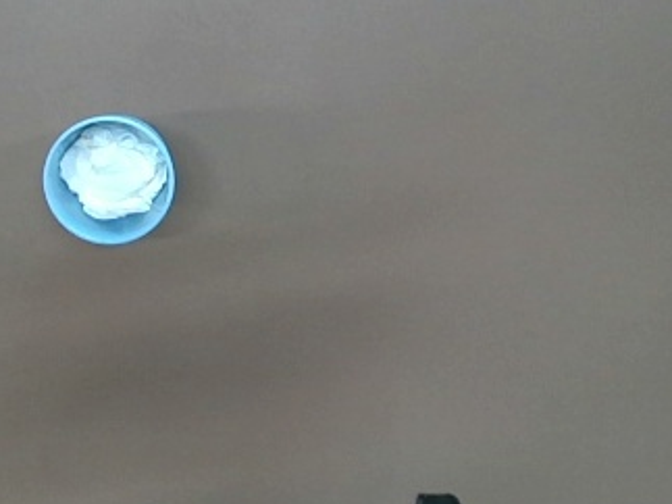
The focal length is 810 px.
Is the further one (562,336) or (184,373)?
(562,336)

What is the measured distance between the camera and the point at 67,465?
0.620 meters

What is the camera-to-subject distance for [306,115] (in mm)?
586

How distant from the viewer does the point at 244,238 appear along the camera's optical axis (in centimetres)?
60.0

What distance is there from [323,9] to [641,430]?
0.424 m

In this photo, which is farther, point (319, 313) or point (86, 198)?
point (319, 313)

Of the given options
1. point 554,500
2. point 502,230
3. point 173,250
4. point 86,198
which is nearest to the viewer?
point 86,198

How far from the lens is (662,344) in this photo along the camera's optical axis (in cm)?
68.1

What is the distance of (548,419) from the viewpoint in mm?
680

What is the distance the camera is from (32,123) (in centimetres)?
55.3

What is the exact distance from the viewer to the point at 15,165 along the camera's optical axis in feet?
1.830

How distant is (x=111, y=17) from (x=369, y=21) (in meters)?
0.184

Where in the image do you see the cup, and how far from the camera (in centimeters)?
[109, 178], 51.6 centimeters

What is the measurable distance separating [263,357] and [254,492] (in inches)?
4.52

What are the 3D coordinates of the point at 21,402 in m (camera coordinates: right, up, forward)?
(-0.242, -0.117, 0.602)

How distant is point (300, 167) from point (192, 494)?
274mm

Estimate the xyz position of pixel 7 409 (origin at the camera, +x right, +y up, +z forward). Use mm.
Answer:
(-253, -122, 601)

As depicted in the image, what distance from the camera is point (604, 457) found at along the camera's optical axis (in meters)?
0.697
